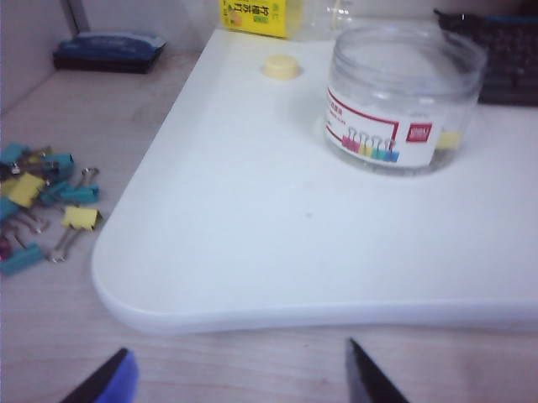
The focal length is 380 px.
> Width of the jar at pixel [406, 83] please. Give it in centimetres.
approx. 9.1 centimetres
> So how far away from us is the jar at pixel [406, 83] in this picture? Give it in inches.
approx. 8.9 inches
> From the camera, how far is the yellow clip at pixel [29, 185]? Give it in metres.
approx. 0.307 metres
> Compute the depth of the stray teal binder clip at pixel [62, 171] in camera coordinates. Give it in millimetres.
approx. 331 millimetres
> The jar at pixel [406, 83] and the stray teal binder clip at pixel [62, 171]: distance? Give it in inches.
approx. 11.2 inches
